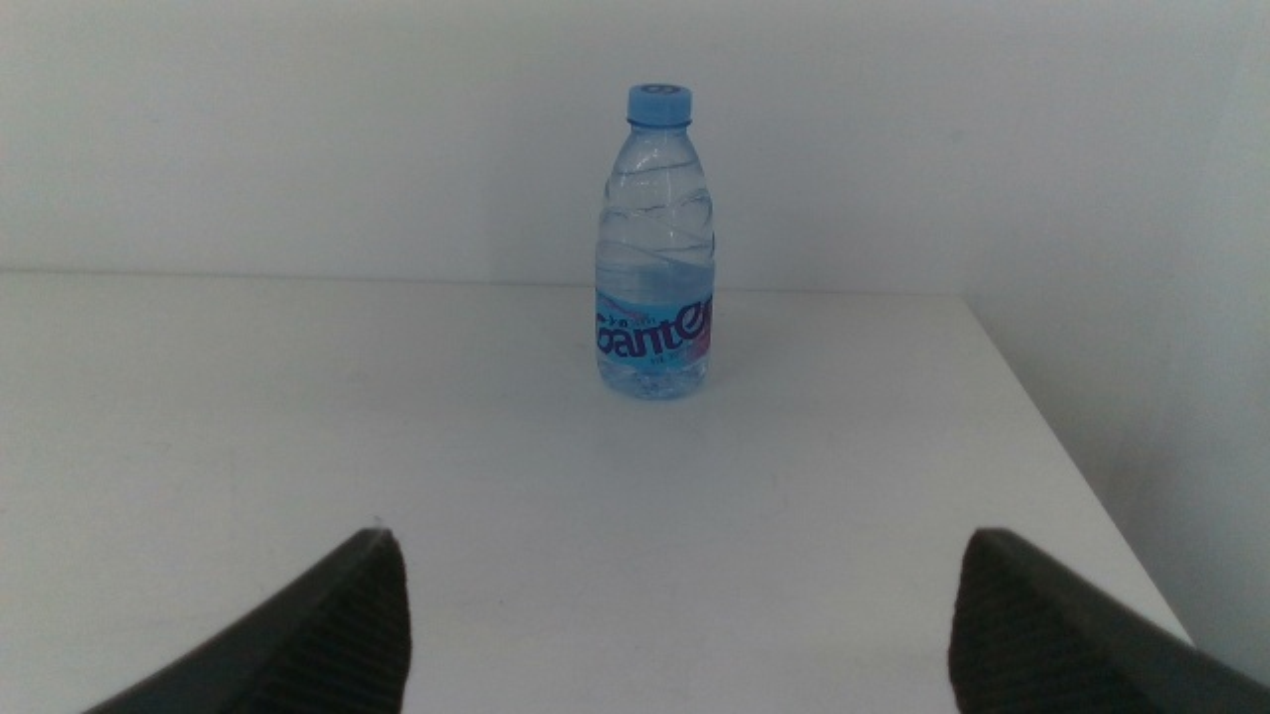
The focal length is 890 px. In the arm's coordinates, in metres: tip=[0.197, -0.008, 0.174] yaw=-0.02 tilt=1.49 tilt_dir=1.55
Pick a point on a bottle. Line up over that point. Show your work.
Bottle: pixel (655, 246)
Where the gripper would land: below the picture
Offset right in the picture ~ 0.005 m
Offset up in the picture ~ 0.362 m
Picture right, in the arm's axes = (cos(yaw), sin(yaw)) = (cos(-0.02), sin(-0.02)) = (1.000, -0.020)
Picture up, in the arm's axes = (-sin(yaw), cos(yaw)) = (0.020, 1.000)
Move = offset right * picture right + offset up * picture up = 0.005 * (1.000, -0.020) + 0.362 * (0.020, 1.000) = (0.012, 0.362) m
Goal = tip + move = (0.197, -0.008) + (0.012, 0.362) = (0.209, 0.354) m
Distance to move = sqrt(0.012**2 + 0.362**2) = 0.362 m
Lined up already (within 0.02 m)? 0.362 >= 0.02, so no
